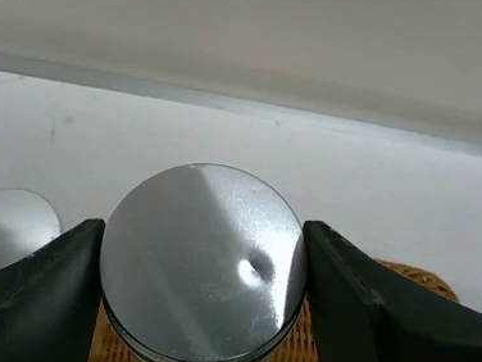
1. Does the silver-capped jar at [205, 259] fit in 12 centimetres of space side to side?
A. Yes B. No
A
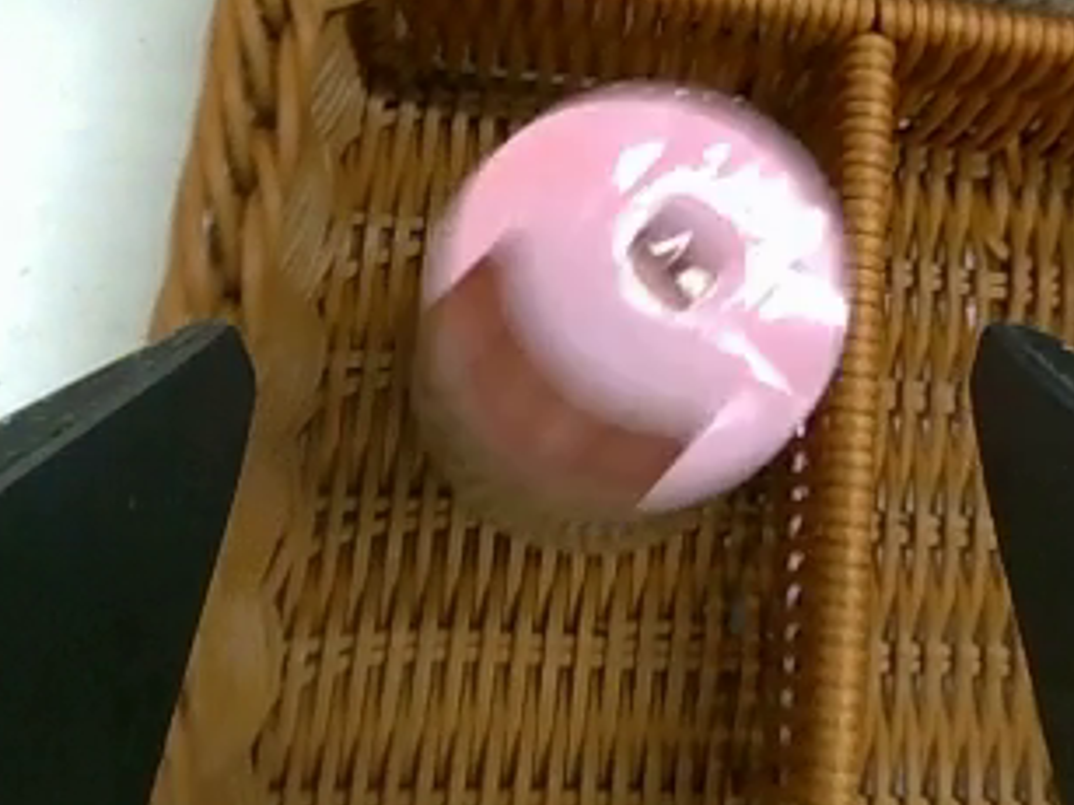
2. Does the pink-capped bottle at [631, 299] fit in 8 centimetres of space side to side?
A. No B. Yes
B
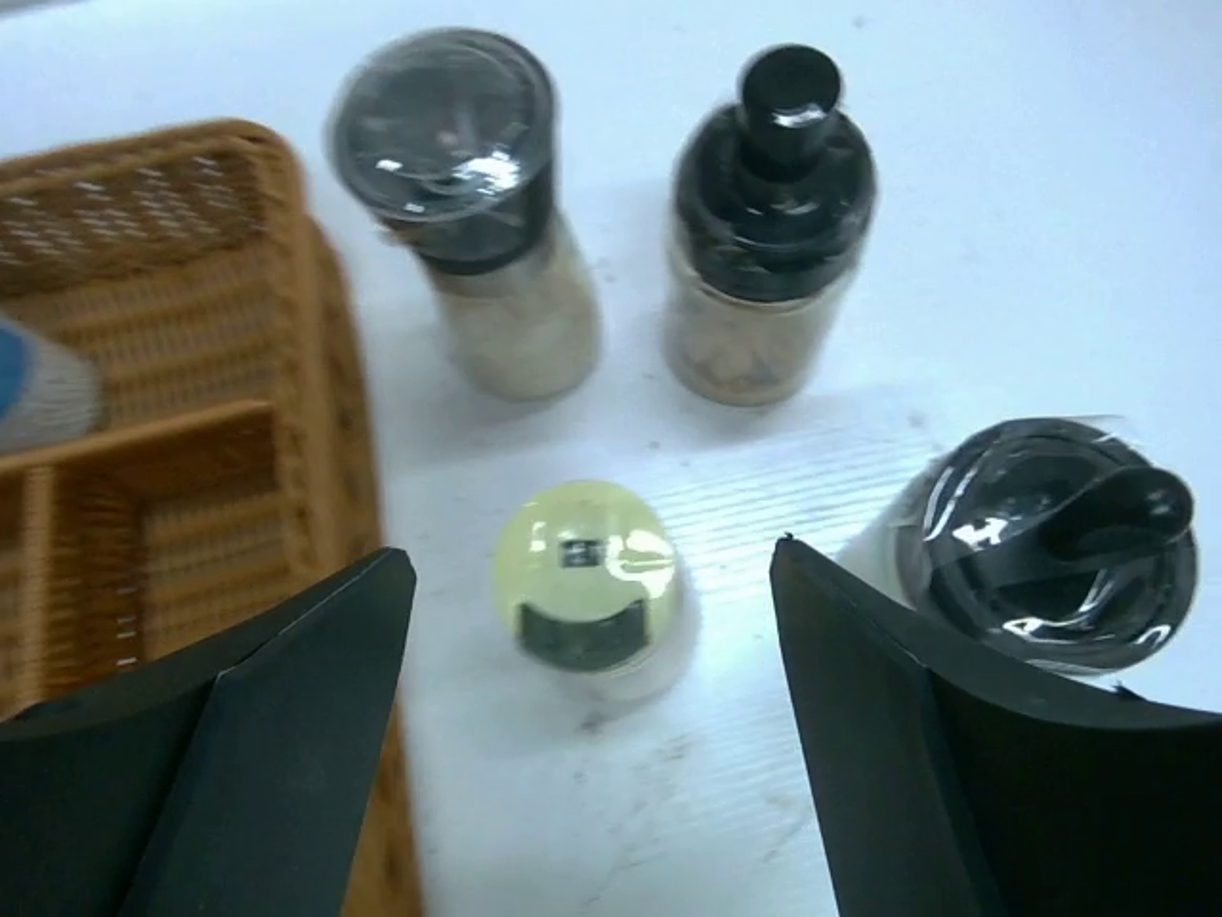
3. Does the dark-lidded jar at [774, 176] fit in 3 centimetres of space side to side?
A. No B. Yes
A
